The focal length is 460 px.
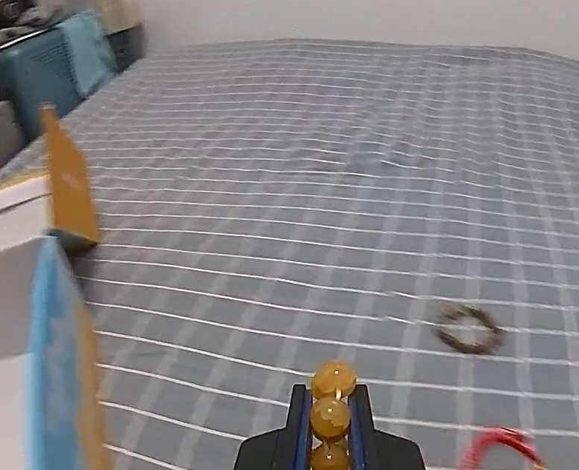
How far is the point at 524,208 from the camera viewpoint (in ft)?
1.805

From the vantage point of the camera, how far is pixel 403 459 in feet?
0.259

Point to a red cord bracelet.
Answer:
(505,466)

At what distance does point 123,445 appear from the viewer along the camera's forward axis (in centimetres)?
31.4

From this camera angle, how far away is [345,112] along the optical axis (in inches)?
34.18

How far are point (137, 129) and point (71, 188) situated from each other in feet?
1.635

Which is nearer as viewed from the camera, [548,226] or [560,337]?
[560,337]

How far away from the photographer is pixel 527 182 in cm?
60.9

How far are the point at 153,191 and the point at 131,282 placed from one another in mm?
231

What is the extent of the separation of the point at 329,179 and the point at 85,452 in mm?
487

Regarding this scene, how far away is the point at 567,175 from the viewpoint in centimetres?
61.9

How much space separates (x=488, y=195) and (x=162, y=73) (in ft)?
3.029

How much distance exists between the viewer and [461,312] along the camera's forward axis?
39.3 centimetres

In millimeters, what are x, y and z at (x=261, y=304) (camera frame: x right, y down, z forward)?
(-27, 66, 434)

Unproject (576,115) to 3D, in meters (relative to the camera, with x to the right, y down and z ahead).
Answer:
(0.571, -0.262, 0.777)

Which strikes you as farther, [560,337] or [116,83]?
[116,83]

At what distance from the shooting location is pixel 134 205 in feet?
2.133

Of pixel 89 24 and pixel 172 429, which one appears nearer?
pixel 172 429

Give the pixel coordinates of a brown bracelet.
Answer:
[465, 329]

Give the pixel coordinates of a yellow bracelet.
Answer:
(331, 422)
